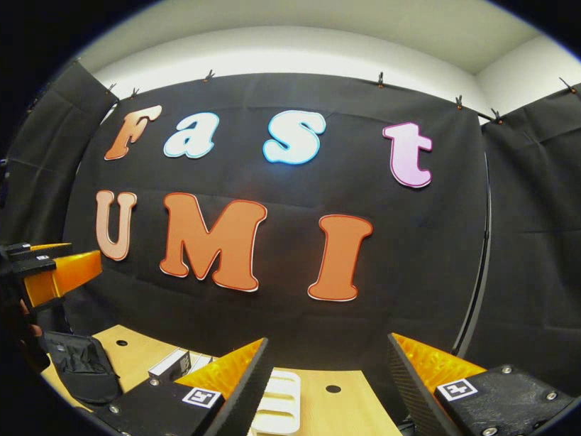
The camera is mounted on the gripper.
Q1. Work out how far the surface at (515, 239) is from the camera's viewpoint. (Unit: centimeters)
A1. 50.1 centimeters

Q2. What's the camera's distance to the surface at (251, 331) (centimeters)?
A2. 68.7 centimeters

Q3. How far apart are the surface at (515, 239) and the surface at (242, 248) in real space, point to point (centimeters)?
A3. 94.0 centimeters

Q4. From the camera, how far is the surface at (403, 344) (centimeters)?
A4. 10.6 centimeters

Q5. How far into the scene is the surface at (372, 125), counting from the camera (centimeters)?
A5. 69.4 centimeters

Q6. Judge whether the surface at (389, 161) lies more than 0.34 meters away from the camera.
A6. Yes

